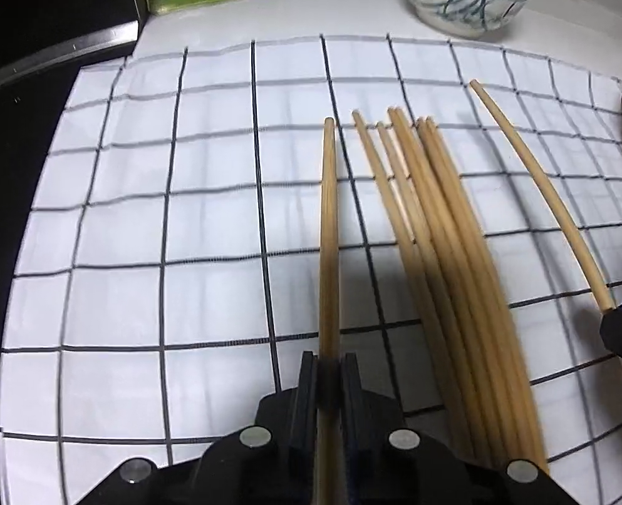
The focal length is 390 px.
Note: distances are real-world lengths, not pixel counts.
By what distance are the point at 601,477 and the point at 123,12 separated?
0.455m

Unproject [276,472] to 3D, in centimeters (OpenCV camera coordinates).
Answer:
(-0.8, 4.6, 7.0)

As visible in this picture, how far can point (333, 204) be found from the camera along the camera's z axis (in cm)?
17.2

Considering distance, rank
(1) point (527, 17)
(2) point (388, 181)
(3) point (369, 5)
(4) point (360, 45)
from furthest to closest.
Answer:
(1) point (527, 17)
(3) point (369, 5)
(4) point (360, 45)
(2) point (388, 181)

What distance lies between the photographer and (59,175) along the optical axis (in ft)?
0.600

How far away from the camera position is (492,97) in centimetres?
23.3

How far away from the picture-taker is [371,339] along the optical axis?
15.7cm

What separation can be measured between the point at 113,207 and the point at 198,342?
8.6 cm

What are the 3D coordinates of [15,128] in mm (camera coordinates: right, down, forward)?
(-227, -97, 219)

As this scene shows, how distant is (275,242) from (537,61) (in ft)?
0.850

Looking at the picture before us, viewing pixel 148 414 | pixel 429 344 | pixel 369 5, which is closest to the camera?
pixel 148 414

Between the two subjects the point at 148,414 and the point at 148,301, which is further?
the point at 148,301

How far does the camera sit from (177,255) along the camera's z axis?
0.169 metres

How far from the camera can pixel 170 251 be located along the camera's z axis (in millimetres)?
170

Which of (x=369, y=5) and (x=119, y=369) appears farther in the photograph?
(x=369, y=5)

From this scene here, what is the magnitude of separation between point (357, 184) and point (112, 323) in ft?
0.444

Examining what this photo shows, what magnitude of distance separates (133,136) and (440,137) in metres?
0.180

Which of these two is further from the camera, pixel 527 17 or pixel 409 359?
pixel 527 17

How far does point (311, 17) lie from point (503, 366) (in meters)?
0.294

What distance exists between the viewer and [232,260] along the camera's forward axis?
170mm

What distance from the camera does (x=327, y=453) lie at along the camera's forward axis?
0.113 metres

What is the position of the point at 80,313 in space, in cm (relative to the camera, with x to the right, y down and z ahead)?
(-10.4, 2.7, 15.0)

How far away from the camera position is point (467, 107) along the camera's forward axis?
8.91 inches
